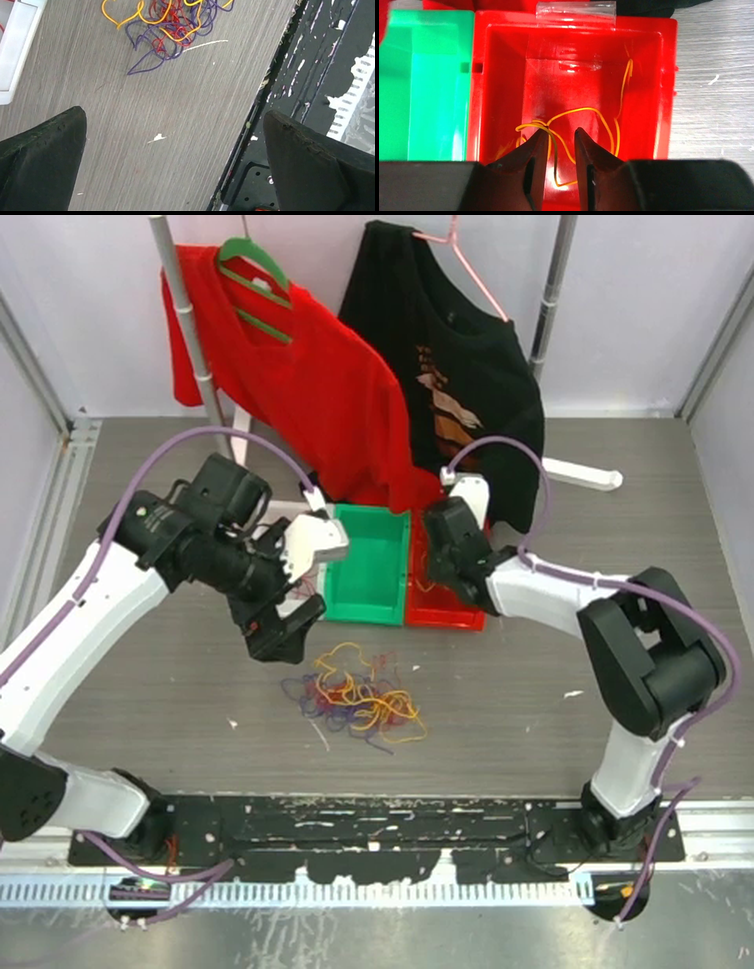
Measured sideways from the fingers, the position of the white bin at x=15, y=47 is 152 millimeters to the left.
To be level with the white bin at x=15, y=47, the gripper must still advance 123 millimeters.
